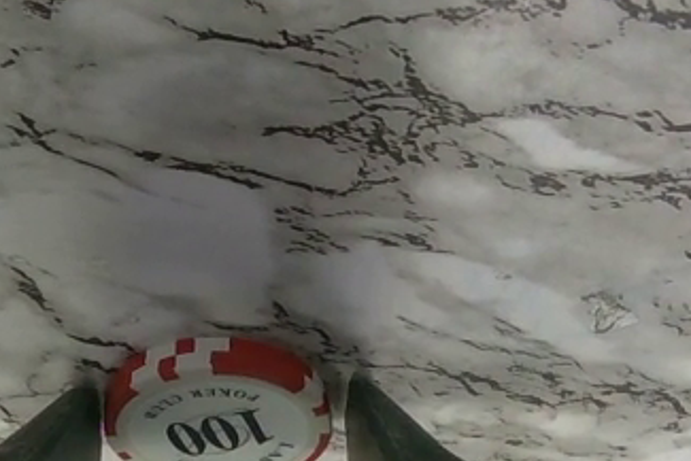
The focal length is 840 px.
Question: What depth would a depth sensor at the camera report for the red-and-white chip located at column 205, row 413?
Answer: ~14.0cm.

